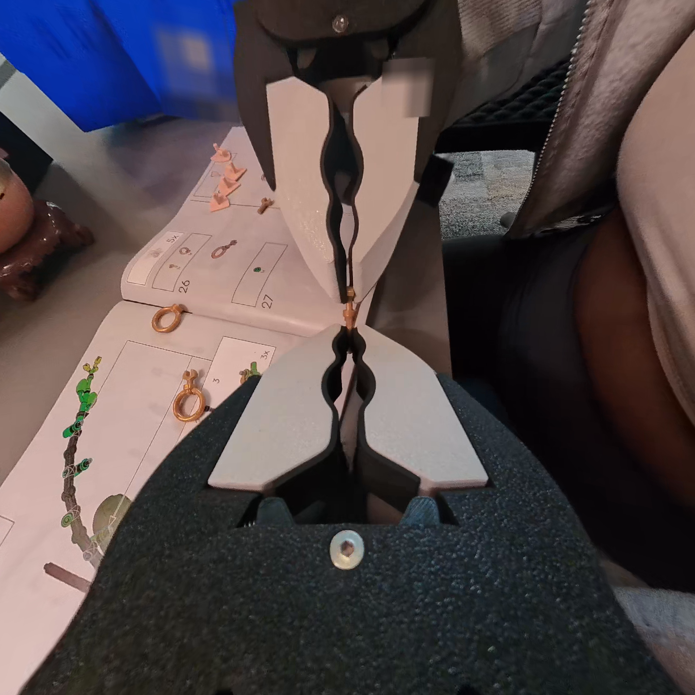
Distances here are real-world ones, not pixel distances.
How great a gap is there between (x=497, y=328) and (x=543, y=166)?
0.13 metres

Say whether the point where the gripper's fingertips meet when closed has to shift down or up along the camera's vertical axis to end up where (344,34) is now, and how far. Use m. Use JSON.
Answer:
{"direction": "up", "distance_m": 0.110}

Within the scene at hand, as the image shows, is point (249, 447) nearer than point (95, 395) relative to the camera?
Yes

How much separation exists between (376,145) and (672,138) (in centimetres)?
11.8

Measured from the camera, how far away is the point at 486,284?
29.3 cm

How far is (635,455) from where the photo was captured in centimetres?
16.0

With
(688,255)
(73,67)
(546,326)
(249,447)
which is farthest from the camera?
(73,67)

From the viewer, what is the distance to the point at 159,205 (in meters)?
0.24

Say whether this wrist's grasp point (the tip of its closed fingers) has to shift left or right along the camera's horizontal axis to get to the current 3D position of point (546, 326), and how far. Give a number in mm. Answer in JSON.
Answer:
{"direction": "right", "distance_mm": 148}

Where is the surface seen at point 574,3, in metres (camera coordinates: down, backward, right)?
(-0.212, -0.179, 0.139)

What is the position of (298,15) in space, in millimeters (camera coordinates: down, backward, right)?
(-127, -112, -19)

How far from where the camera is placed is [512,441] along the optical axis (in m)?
0.07

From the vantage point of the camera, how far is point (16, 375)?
0.20 metres

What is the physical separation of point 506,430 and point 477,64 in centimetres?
22.9

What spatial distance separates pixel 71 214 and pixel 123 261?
95mm

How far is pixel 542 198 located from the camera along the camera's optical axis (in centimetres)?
22.2

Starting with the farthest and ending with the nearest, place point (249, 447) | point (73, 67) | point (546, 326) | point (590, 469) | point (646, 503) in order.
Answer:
point (73, 67) > point (546, 326) > point (590, 469) > point (646, 503) > point (249, 447)

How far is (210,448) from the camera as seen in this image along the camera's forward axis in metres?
0.07

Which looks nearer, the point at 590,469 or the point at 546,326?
the point at 590,469

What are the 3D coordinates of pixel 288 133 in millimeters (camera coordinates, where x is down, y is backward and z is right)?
(-89, -121, -24)

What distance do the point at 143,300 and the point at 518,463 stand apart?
238 millimetres

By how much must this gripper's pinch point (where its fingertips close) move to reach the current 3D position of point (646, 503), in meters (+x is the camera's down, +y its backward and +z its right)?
(0.098, -0.023, 0.171)

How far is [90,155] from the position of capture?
0.29 metres

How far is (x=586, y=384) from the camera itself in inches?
7.24

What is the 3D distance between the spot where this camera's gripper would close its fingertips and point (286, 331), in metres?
0.05

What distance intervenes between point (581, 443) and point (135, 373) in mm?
289

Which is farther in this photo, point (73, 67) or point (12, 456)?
point (73, 67)
